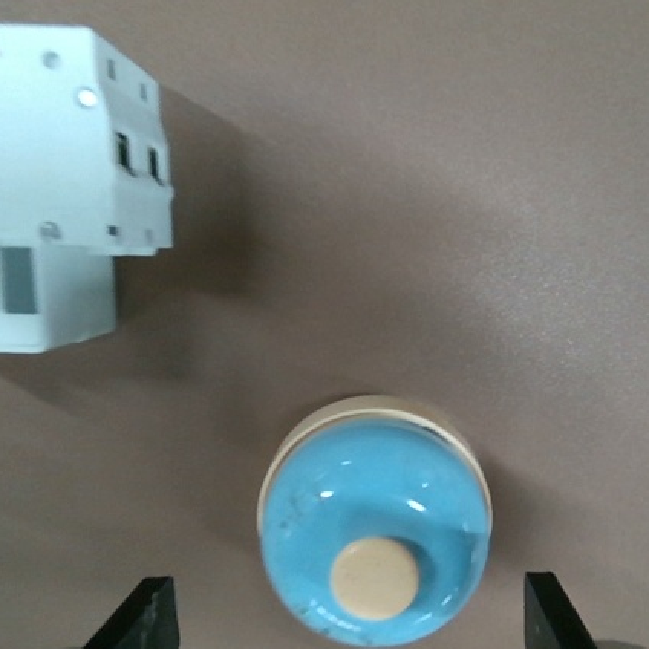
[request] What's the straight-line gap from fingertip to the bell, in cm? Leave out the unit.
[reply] 3.7
